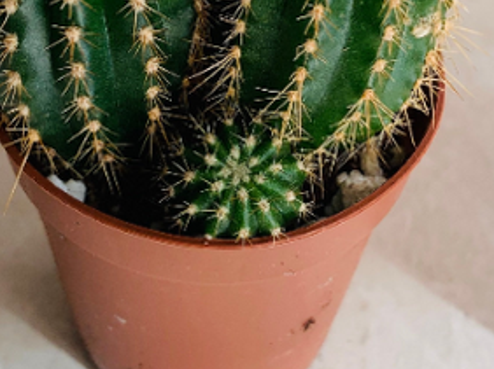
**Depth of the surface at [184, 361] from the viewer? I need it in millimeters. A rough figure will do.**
275 mm

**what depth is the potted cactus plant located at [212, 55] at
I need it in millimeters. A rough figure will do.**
240 mm

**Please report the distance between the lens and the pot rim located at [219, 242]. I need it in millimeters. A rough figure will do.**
233 mm

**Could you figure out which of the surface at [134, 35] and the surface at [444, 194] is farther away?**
The surface at [444, 194]

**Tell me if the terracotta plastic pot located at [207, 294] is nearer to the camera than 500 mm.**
Yes

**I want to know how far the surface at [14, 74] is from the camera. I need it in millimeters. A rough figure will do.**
229 mm

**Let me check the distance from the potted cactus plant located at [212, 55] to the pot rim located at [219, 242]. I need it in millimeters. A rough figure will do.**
34 mm

